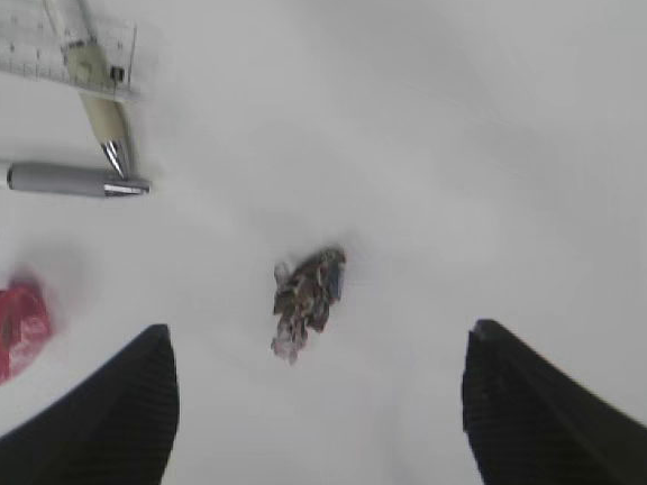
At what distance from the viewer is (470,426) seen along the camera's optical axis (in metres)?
0.117

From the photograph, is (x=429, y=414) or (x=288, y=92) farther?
(x=429, y=414)

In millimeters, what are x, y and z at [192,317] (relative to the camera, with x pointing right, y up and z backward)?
(-62, -35, -263)

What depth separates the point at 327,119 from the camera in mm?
224

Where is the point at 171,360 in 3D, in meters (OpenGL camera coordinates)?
(-0.032, -0.024, -0.115)

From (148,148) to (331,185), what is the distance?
0.079 meters

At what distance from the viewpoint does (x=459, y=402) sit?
273 millimetres

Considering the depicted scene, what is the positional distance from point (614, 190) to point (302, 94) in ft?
0.440

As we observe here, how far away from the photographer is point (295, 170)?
0.233 metres

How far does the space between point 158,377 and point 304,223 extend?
0.141 metres

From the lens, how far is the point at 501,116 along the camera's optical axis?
0.720ft

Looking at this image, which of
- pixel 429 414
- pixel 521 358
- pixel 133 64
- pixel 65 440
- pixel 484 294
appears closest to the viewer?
pixel 65 440

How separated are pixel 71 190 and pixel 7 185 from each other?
26 millimetres

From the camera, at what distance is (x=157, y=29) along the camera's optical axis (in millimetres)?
214

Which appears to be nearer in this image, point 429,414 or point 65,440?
point 65,440

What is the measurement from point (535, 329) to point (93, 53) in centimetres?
22.1

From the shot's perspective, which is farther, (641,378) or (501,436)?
(641,378)

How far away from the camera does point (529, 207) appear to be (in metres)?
0.233

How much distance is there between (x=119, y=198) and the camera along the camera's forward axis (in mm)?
242

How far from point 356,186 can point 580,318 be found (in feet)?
0.388

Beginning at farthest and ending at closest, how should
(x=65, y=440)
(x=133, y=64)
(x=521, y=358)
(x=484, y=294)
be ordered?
(x=484, y=294), (x=133, y=64), (x=521, y=358), (x=65, y=440)

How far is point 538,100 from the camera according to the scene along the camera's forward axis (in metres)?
0.216

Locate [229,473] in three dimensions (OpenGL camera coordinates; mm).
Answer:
(-50, -122, -298)
